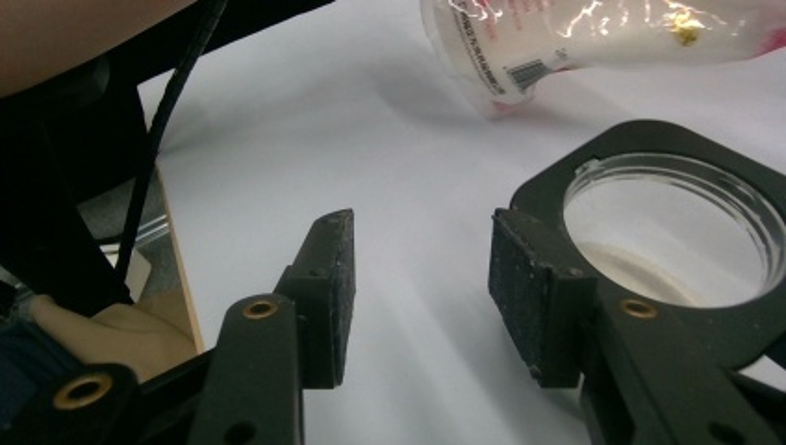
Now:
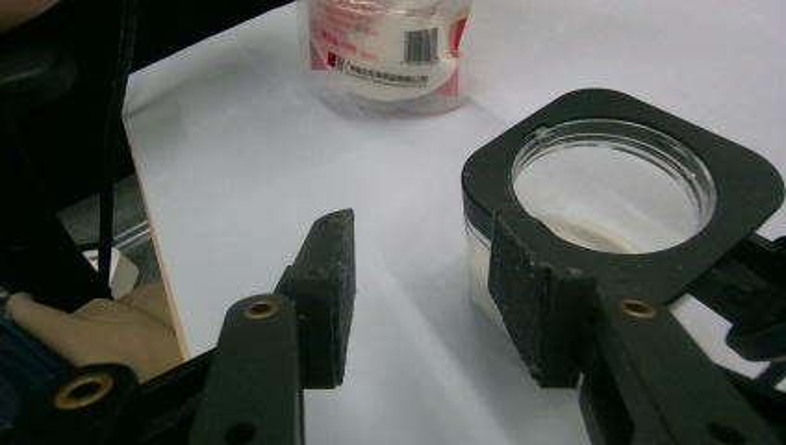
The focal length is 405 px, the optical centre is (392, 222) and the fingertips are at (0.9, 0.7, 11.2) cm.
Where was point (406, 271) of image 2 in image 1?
[435, 293]
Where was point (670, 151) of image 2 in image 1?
[732, 190]
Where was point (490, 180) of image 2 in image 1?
[538, 209]
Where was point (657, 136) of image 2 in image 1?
[719, 174]
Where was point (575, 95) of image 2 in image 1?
[629, 126]
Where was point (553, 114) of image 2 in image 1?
[606, 145]
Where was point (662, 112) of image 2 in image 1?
[726, 149]
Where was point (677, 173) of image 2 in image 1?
[739, 213]
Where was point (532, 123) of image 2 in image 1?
[583, 155]
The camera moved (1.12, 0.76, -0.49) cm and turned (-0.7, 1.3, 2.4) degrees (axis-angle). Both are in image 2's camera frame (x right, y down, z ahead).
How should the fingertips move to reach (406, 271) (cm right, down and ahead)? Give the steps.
Same point in image 1: (435, 293)
Lens distortion: small
Without the rotation = (435, 293) rotated by (0.7, -1.3, -2.4) degrees = (428, 286)
Shift in x = 428 - 406 = 22 px
Pixels from centre = 428 - 392 = 36 px
Depth = (focal length · move right - pixels from centre · move ahead) / shift = (405 · 1.12 - 36 · (-0.49)) / 22 = (453.6 - (-17.64)) / 22 = 471.24 / 22 = 21.4 cm
Right of the camera = (x - centre x) · depth / focal length = (406 - 392) · 21.4 / 405 = 0.7 cm
Down from the camera = (y - centre y) · depth / focal length = (271 - 222) · 21.4 / 405 = 2.6 cm
From the fingertips = (right, down, depth) - fingertips = (0.7, 2.6, 21.4) - (0.9, 0.7, 11.2) = (-0.2, 1.9, 10.2) cm
If I closed now, would that point be between the fingertips? no
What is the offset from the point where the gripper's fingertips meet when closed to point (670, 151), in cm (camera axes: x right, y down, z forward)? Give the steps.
Same point in image 1: (732, 190)
Lens distortion: small
Without the rotation = (732, 190) rotated by (0.7, -1.3, -2.4) degrees = (715, 172)
Shift in x = 715 - 670 = 45 px
Pixels from centre = 715 - 392 = 323 px
Depth = (focal length · move right - pixels from centre · move ahead) / shift = (405 · 1.12 - 323 · (-0.49)) / 45 = (453.6 - (-158.27)) / 45 = 611.87 / 45 = 13.6 cm
Right of the camera = (x - centre x) · depth / focal length = (670 - 392) · 13.6 / 405 = 9.3 cm
Down from the camera = (y - centre y) · depth / focal length = (151 - 222) · 13.6 / 405 = -2.4 cm
From the fingertips = (right, down, depth) - fingertips = (9.3, -2.4, 13.6) - (0.9, 0.7, 11.2) = (8.4, -3.1, 2.4) cm
If I closed now, would that point be between the fingertips? no
